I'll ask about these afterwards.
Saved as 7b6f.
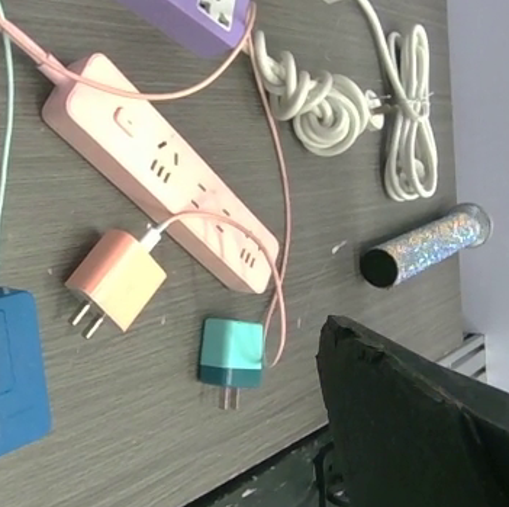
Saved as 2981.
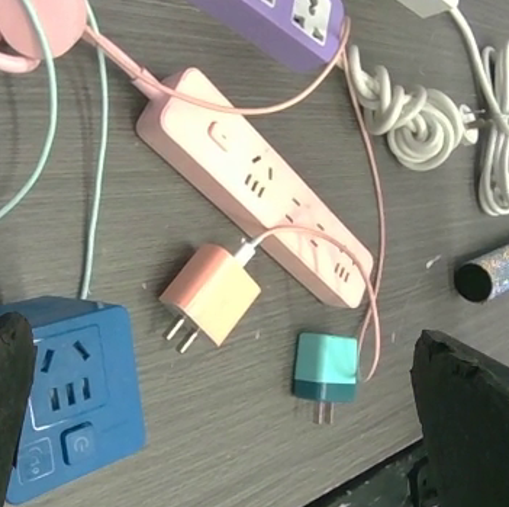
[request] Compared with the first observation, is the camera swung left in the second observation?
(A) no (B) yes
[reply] (B) yes
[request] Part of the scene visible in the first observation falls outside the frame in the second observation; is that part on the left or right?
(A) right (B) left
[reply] (A) right
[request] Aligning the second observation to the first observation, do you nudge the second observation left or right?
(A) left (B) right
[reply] (A) left
